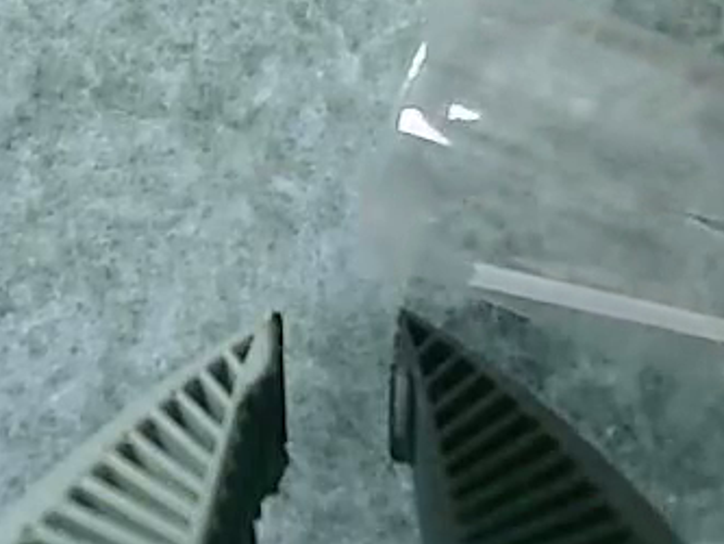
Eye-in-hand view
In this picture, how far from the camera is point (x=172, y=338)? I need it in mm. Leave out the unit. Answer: 171
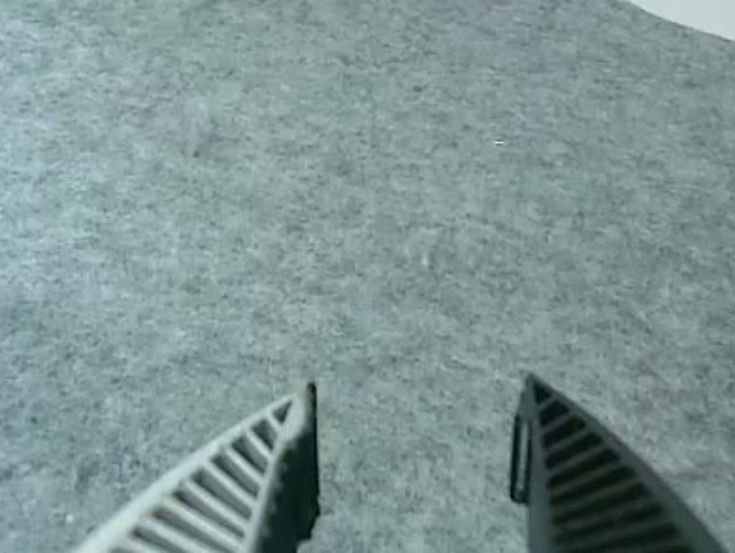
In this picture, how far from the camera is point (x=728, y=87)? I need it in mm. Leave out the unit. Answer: 404
